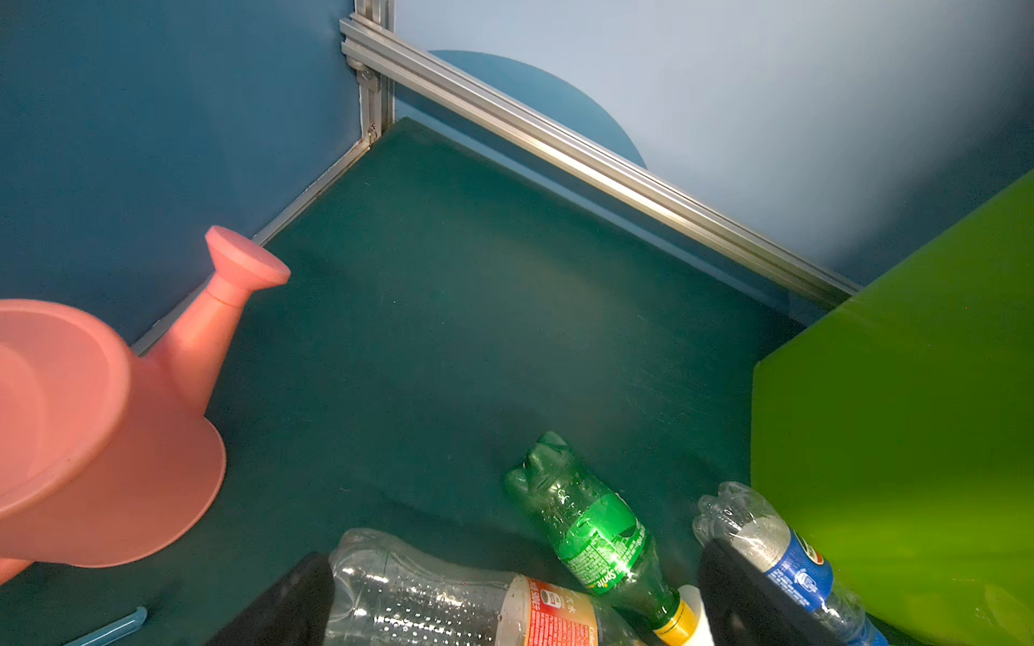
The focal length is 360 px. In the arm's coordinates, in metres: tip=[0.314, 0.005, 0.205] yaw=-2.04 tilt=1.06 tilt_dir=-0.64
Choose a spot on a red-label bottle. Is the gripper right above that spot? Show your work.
Red-label bottle: pixel (447, 604)
Going straight down, the gripper lands at: (429, 583)
Error right in the image ≈ 0.013 m
Error up in the image ≈ -0.012 m
Image right, in the arm's axes = (cos(yaw), sin(yaw)) = (cos(-2.04), sin(-2.04)) = (-0.452, -0.892)
Image up, in the arm's axes = (-sin(yaw), cos(yaw)) = (0.892, -0.452)
Move = error right × image right + error up × image up = 0.013 × (-0.452, -0.892) + (-0.012) × (0.892, -0.452) = (-0.017, -0.006) m
Target = tip + move = (0.314, 0.005) + (-0.017, -0.006) = (0.297, -0.001) m
Distance to move = √((-0.017)² + (-0.006)²) = 0.018 m
Lined up (within 0.02 m)? 0.018 < 0.02, so yes
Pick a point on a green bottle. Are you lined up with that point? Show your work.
Green bottle: pixel (593, 532)
Going straight down, the gripper lands at: (429, 583)
Error right in the image ≈ 0.106 m
Error up in the image ≈ 0.027 m
Image right, in the arm's axes = (cos(yaw), sin(yaw)) = (cos(-2.04), sin(-2.04)) = (-0.452, -0.892)
Image up, in the arm's axes = (-sin(yaw), cos(yaw)) = (0.892, -0.452)
Move = error right × image right + error up × image up = 0.106 × (-0.452, -0.892) + 0.027 × (0.892, -0.452) = (-0.024, -0.107) m
Target = tip + move = (0.314, 0.005) + (-0.024, -0.107) = (0.290, -0.102) m
Distance to move = √((-0.024)² + (-0.107)²) = 0.110 m
Lined up (within 0.02 m)? 0.110 ≥ 0.02, so no
